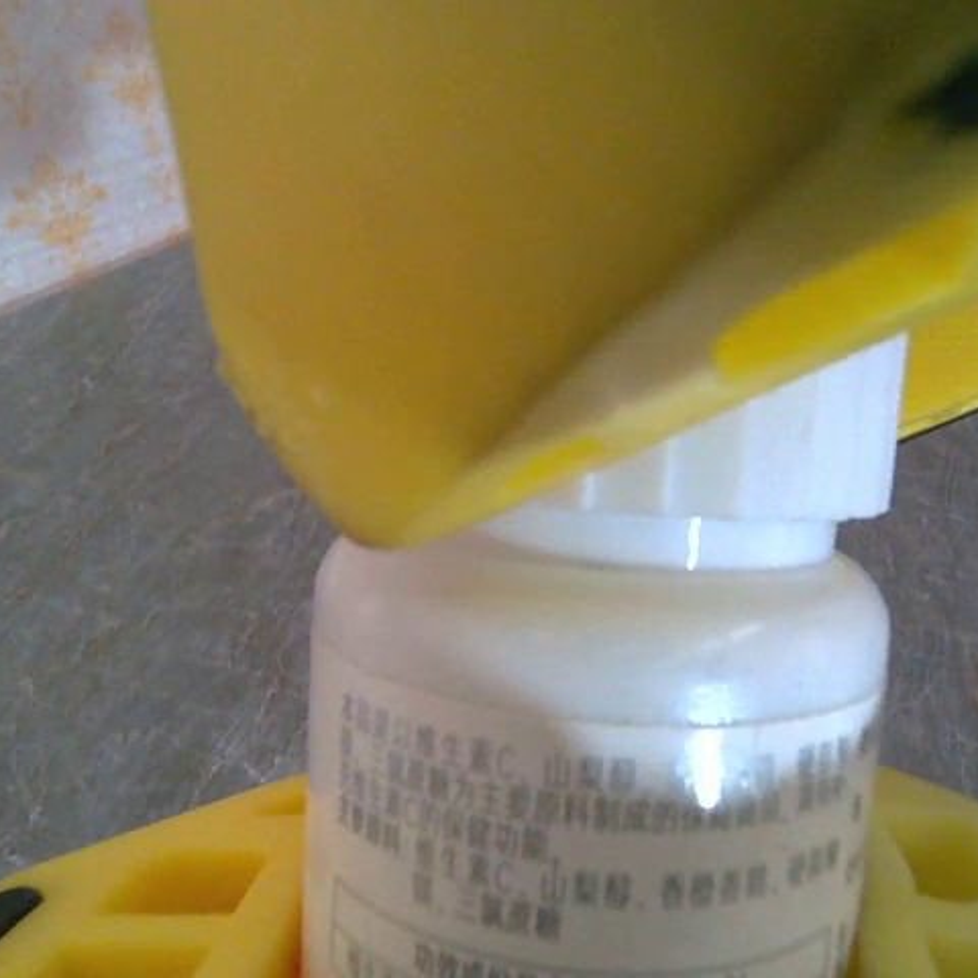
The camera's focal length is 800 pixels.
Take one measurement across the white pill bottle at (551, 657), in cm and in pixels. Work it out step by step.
True span ≈ 4.6 cm
Edges: (313, 650), (887, 668)
Apparent span = √((887 − 313)² + (668 − 650)²) = 574 px
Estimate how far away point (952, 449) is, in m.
0.41
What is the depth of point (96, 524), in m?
0.32
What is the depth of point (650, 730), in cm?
5.3
